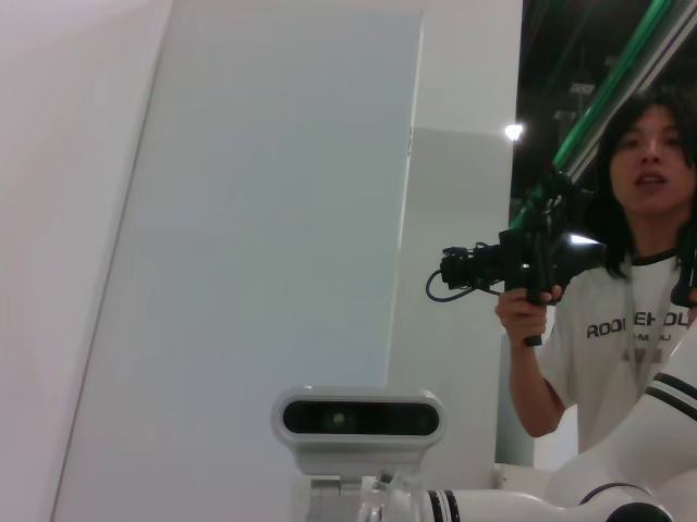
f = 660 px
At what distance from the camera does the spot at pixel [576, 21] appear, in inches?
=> 157.1 in
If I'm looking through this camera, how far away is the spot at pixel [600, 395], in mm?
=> 1153 mm
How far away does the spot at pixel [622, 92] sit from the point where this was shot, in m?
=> 3.692 m
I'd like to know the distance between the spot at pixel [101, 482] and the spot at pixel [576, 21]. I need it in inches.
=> 156.9 in
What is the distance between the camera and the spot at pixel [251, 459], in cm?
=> 82.4 cm
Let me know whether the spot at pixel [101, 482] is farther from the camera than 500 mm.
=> yes
